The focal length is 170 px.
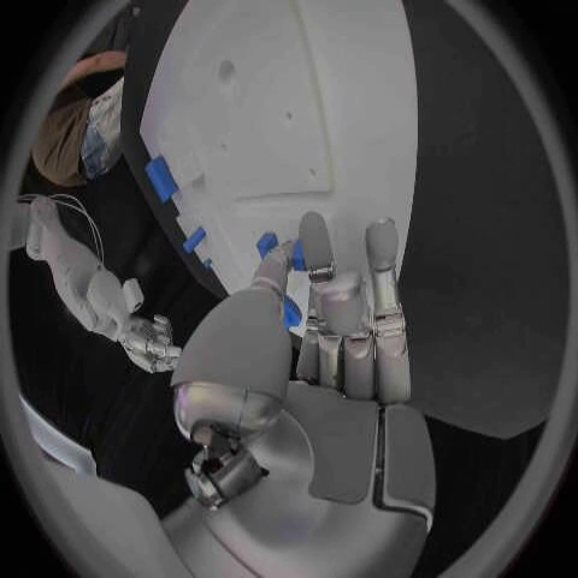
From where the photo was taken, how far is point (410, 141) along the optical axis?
0.06 m

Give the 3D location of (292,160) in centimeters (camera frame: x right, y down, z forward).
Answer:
(0.0, -6.6, 9.3)

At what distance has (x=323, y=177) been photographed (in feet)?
0.29

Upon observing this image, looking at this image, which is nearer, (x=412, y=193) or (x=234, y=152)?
(x=412, y=193)

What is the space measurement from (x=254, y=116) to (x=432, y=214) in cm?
12.1

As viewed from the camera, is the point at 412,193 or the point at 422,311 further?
the point at 422,311

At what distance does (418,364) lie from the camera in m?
0.16

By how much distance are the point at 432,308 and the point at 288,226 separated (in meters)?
0.14

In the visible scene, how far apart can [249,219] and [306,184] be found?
7.4 centimetres

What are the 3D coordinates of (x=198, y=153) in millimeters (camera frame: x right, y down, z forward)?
(-100, -117, 136)

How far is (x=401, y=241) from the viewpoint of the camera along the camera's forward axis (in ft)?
0.30

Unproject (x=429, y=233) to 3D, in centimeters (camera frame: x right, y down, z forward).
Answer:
(8.5, -2.8, 7.8)

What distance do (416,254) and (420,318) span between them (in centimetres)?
6.0

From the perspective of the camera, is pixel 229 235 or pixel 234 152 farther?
pixel 229 235

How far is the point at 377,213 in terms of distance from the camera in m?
0.09

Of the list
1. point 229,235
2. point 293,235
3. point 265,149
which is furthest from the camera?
point 229,235

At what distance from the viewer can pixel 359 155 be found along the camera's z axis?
0.08m

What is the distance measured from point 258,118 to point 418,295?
15.7 cm

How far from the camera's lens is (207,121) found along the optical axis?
101 mm

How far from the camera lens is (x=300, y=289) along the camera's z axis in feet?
0.63

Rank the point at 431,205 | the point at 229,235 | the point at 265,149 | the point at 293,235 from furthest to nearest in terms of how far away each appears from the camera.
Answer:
the point at 229,235
the point at 293,235
the point at 265,149
the point at 431,205

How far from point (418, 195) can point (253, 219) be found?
0.13 meters

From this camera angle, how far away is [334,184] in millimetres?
95
